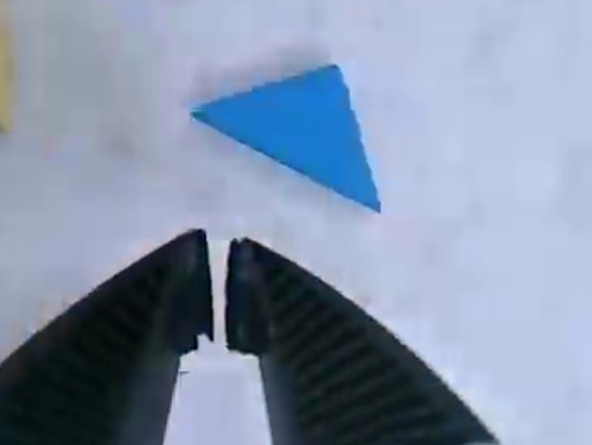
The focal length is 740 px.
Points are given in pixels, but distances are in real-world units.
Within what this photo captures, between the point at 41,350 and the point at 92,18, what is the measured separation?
0.090m

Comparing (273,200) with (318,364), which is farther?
(273,200)

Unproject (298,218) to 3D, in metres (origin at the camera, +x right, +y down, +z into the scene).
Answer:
(0.001, -0.001, 0.172)

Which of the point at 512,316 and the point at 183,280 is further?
the point at 512,316

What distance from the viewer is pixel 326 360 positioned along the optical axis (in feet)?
0.341

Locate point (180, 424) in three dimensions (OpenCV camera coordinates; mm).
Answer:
(-28, 48, 179)

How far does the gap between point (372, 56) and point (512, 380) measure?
0.083 meters

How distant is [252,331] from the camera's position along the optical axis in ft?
0.403

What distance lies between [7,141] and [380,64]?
0.088 m

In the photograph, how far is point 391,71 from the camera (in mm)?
168

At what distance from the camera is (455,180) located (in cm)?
17.2

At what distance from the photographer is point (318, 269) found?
17.5 cm

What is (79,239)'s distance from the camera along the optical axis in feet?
0.563

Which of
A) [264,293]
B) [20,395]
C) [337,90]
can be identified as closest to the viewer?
[20,395]

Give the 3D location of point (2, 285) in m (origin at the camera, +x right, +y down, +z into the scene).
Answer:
(-0.069, 0.015, 0.173)

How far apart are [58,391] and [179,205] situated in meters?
0.080

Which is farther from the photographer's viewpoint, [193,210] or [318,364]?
[193,210]

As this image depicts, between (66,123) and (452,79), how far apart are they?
8.9 centimetres

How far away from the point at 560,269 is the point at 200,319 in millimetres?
92

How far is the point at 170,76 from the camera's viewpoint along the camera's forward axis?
0.546 feet

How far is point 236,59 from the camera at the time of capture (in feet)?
0.546

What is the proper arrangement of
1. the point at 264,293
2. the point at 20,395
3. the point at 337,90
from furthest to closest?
the point at 337,90 → the point at 264,293 → the point at 20,395

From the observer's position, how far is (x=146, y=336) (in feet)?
0.355
